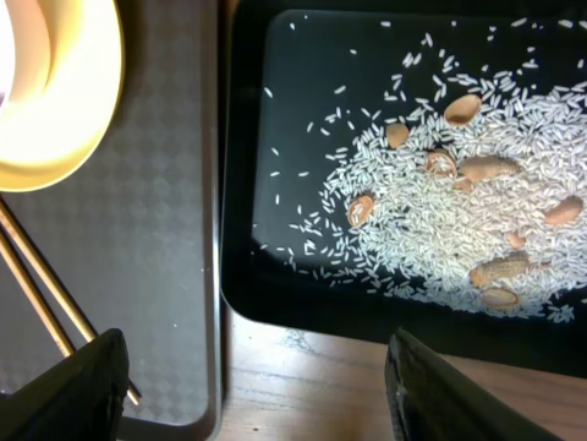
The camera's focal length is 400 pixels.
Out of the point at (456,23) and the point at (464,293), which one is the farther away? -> the point at (464,293)
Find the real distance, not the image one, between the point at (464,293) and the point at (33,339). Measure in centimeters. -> 33.6 cm
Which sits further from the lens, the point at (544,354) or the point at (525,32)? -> the point at (544,354)
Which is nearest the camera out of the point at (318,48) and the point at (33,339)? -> the point at (318,48)
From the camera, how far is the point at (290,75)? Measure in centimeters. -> 22.9 cm
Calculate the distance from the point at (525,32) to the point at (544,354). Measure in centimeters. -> 17.8 cm
